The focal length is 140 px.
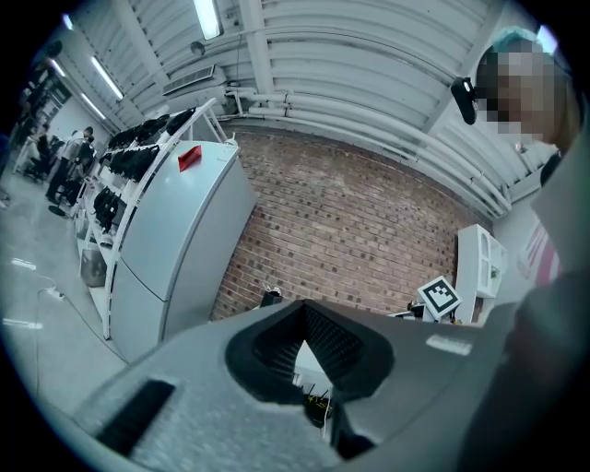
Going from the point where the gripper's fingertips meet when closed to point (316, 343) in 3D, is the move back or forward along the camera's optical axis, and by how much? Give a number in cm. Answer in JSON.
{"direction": "back", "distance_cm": 1.9}

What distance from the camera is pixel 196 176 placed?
59.3cm

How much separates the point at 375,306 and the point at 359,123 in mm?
1725

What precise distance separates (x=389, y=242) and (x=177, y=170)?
5.334 feet

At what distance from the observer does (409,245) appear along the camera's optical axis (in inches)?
42.50

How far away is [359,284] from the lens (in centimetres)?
101.2

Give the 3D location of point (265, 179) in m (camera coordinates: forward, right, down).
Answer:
(1.295, -0.334, -0.516)

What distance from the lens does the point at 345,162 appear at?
1334 millimetres

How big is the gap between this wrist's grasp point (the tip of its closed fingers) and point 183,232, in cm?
66.9

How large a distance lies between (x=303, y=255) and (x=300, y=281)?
0.203m

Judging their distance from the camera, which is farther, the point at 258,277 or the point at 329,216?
the point at 329,216

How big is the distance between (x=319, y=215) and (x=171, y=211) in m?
1.028

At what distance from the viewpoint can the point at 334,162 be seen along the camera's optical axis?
1.336 metres

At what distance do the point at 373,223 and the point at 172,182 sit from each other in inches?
58.10

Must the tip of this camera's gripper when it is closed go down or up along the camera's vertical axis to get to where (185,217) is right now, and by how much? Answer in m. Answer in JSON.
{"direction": "up", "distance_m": 0.122}

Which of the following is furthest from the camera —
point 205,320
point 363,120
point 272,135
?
point 272,135

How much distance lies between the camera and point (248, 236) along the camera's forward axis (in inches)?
44.93

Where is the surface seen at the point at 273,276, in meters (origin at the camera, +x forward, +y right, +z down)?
(1.049, -0.201, 0.345)

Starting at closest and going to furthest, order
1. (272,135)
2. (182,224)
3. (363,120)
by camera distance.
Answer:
(182,224) → (363,120) → (272,135)

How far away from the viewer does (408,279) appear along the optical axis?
999mm

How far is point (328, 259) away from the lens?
107.4 cm

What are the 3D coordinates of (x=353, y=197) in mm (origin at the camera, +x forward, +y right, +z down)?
(1216, 500, -315)

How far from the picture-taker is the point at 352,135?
4.109ft

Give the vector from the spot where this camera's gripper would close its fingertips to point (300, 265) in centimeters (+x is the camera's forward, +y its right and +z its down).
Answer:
(95.6, -0.1, 21.2)

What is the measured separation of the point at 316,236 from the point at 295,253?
0.219 metres

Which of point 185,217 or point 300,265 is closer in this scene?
point 185,217

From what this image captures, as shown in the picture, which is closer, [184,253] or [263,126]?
[184,253]
